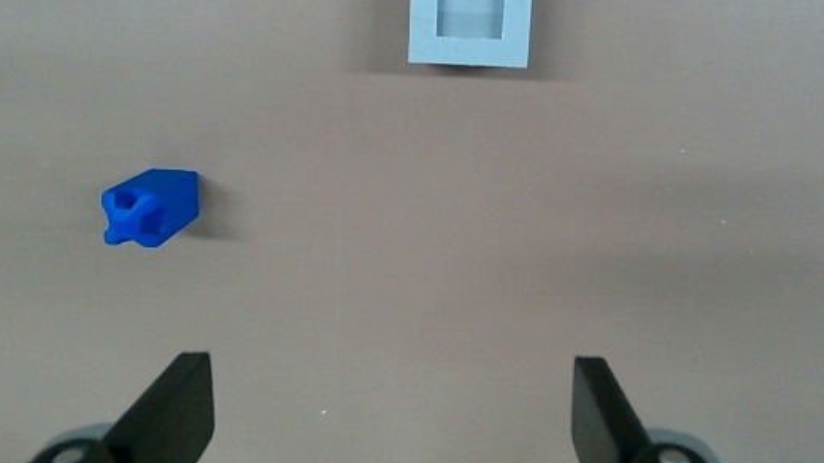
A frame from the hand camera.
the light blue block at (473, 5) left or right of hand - right
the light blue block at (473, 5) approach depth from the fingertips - 13 in
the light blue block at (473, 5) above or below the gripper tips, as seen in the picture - above
